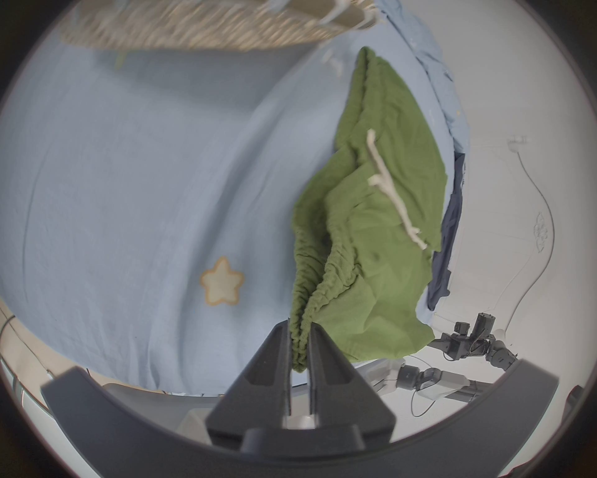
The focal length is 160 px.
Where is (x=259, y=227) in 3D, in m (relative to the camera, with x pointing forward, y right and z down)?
(0.120, -0.030, -0.009)

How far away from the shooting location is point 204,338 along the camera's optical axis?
0.108 metres

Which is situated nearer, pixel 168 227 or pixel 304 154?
pixel 168 227

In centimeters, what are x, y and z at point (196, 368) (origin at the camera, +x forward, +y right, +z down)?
(10.5, -9.3, 11.7)

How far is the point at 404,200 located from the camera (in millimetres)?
189

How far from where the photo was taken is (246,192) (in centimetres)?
10.9

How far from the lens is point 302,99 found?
11.4 cm

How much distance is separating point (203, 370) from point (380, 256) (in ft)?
0.713

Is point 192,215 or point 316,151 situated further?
point 316,151

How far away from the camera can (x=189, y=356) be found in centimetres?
10.2

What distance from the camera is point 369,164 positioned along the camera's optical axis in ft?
0.445

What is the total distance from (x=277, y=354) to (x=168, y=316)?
0.091 m

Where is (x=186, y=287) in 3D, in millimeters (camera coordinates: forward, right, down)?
(97, -78, 34)

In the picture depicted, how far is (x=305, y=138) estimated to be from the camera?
125 millimetres

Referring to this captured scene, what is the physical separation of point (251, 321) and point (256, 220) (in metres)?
0.088

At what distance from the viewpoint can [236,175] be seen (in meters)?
0.102

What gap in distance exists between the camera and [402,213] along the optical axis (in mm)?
181

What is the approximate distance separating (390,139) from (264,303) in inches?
8.42

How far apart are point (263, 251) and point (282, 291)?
4.3cm

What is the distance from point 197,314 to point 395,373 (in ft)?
1.986
